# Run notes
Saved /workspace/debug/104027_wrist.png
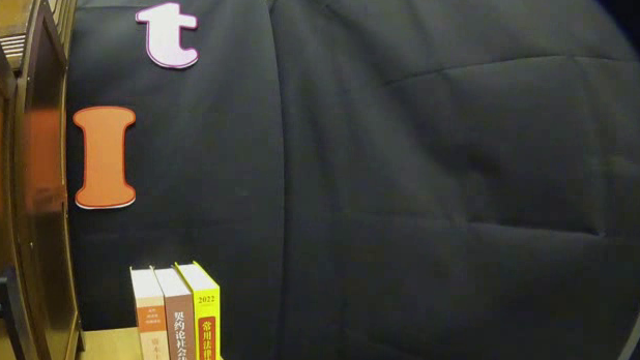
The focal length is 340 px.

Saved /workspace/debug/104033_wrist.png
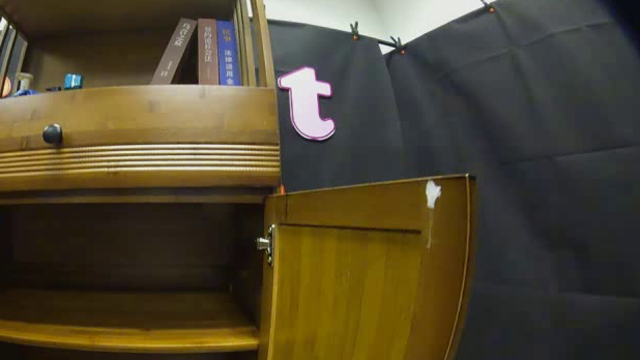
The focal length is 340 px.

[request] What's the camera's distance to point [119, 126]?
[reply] 14.0 in
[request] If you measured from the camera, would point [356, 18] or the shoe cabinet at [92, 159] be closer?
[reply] The shoe cabinet at [92, 159]
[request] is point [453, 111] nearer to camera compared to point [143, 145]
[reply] No
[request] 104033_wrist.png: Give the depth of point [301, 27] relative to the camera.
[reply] 50.0 in
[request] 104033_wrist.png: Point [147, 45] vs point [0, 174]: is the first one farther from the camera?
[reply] Yes
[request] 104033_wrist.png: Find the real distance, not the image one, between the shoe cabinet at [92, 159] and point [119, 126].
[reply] 2.3 in
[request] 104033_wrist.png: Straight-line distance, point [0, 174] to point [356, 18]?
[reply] 92.0 in
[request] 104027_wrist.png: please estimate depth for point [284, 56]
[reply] 46.7 in
